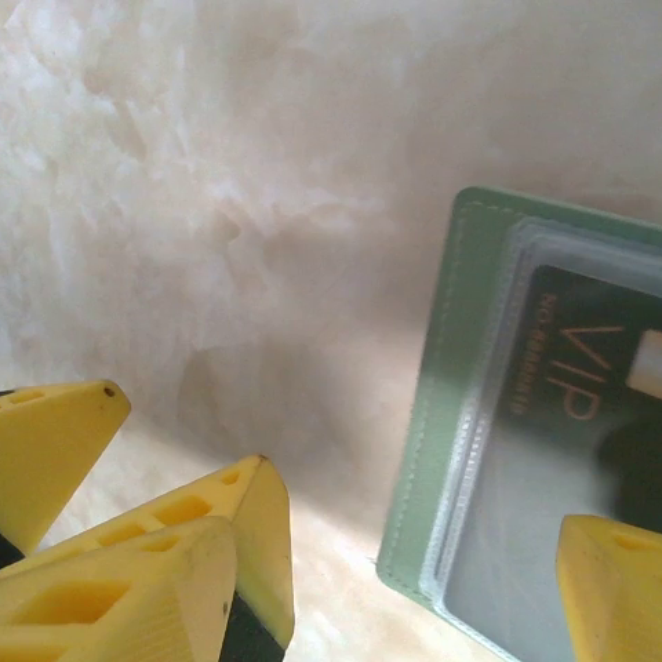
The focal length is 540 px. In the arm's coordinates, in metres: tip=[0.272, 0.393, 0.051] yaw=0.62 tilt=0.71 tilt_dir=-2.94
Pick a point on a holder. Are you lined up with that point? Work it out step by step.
Holder: at (439, 414)
Spot straight below the gripper: (484, 479)
Error right in the picture ≈ -0.012 m
Error up in the picture ≈ 0.012 m
Picture right, in the arm's axes = (cos(yaw), sin(yaw)) = (cos(0.62), sin(0.62)) = (0.814, 0.581)
Picture up, in the arm's axes = (-sin(yaw), cos(yaw)) = (-0.581, 0.814)
Move = error right × picture right + error up × picture up = -0.012 × (0.814, 0.581) + 0.012 × (-0.581, 0.814) = (-0.017, 0.003) m
New position = tip + move = (0.272, 0.393) + (-0.017, 0.003) = (0.255, 0.396) m
Distance to move = √((-0.017)² + 0.003²) = 0.017 m
Lined up (within 0.02 m)? 0.017 < 0.02, so yes
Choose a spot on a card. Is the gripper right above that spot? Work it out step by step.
Card: at (614, 414)
Spot straight below the gripper: (484, 479)
Error right in the picture ≈ 0.027 m
Error up in the picture ≈ 0.020 m
Picture right, in the arm's axes = (cos(yaw), sin(yaw)) = (cos(0.62), sin(0.62)) = (0.814, 0.581)
Picture up, in the arm's axes = (-sin(yaw), cos(yaw)) = (-0.581, 0.814)
Move = error right × picture right + error up × picture up = 0.027 × (0.814, 0.581) + 0.020 × (-0.581, 0.814) = (0.010, 0.032) m
New position = tip + move = (0.272, 0.393) + (0.010, 0.032) = (0.282, 0.425) m
Distance to move = √(0.010² + 0.032²) = 0.034 m
Lined up (within 0.02 m)? 0.034 ≥ 0.02, so no
